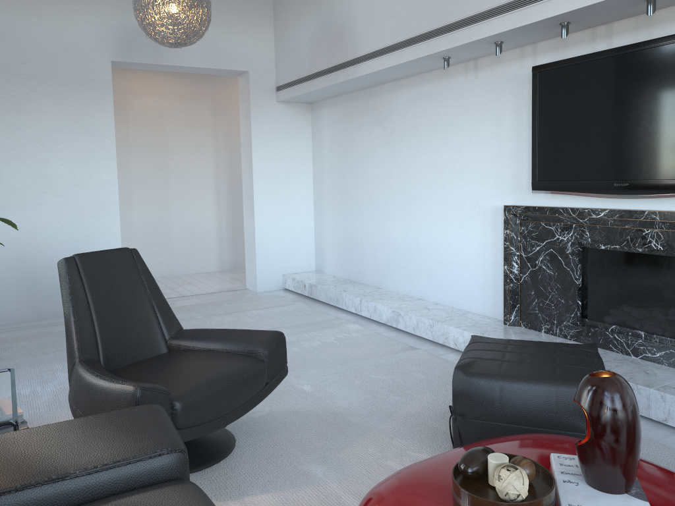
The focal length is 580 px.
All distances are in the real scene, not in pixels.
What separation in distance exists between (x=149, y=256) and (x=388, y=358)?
4.17m

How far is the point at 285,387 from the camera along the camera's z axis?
3128mm

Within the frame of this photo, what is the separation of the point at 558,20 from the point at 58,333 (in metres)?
3.97

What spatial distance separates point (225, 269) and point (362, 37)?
3.87 m

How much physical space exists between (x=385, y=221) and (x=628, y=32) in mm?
2453

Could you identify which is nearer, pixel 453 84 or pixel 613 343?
pixel 613 343

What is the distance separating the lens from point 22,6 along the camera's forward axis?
15.3 feet

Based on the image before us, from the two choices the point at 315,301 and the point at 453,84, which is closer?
the point at 453,84

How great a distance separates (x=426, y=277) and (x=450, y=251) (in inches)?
14.6

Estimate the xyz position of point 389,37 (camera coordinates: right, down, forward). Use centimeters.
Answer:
(36, -135, 410)

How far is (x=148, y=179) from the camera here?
6802 mm

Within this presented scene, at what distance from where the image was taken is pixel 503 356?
2.37 m

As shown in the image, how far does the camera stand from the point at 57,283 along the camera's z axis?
16.2 ft

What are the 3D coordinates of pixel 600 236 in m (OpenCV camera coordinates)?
(1.42, 0.04, 3.15)

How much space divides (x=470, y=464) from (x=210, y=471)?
1187 mm

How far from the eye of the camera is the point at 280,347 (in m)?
2.53

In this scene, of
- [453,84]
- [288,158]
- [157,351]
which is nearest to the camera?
[157,351]

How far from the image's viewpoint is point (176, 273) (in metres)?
7.03

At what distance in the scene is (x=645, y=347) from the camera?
2962 millimetres

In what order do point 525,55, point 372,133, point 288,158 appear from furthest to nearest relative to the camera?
point 288,158 → point 372,133 → point 525,55

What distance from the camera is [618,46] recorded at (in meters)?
3.02

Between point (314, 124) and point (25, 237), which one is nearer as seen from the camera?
point (25, 237)

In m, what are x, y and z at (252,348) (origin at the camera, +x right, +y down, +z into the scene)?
(-0.36, 0.51, 2.51)
